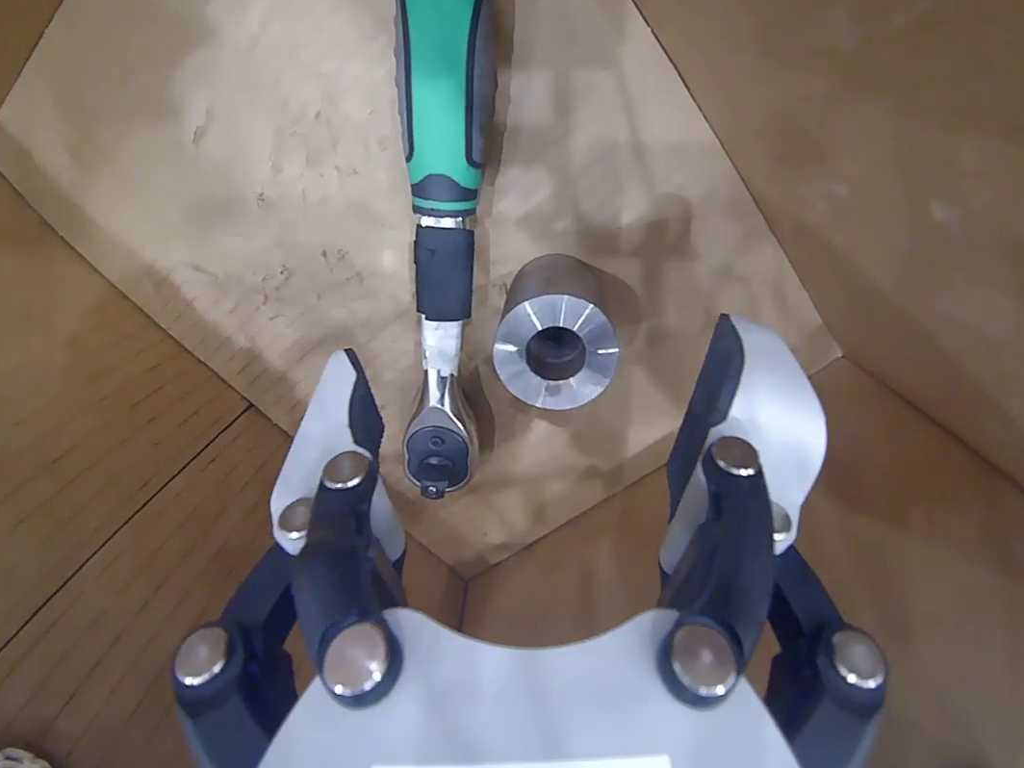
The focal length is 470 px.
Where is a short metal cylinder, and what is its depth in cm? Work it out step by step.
Pixel: (554, 344)
Endpoints: (502, 316), (618, 351)
Span in pixels = √((618 - 502)² + (351 - 316)²) = 121 px
True span ≈ 3.8 cm
Distance from the camera = focal length · true span / span in pixels = 470 · 3.8 / 121 = 14.8 cm
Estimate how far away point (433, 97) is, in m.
0.133
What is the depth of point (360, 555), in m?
0.072
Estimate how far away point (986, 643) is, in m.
0.107
